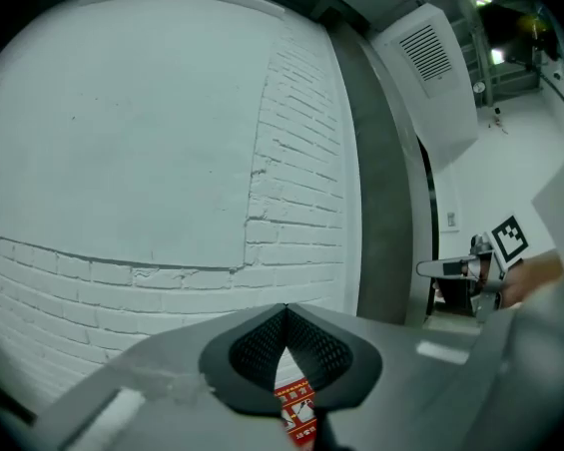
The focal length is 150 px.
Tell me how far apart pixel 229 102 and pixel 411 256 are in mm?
747

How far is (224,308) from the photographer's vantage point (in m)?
0.34

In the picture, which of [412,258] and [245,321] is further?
[412,258]

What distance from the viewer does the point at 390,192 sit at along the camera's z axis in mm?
469

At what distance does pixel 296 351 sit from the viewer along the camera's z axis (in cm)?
8.5

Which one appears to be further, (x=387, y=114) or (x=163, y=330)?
(x=387, y=114)

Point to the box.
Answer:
(295, 414)

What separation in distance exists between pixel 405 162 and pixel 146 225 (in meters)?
0.79

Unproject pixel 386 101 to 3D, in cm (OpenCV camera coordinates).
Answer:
(44.6, -52.4, 45.1)

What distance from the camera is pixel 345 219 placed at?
563mm

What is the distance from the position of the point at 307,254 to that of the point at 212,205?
318 mm

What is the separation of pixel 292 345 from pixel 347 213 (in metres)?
0.56

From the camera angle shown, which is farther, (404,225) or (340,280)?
(340,280)

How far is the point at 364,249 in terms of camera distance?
543 mm

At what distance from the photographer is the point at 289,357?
1.377ft

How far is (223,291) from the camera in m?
0.35

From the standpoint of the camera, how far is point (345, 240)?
55.6 cm

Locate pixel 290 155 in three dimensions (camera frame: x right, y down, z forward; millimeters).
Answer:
(30, -231, 465)
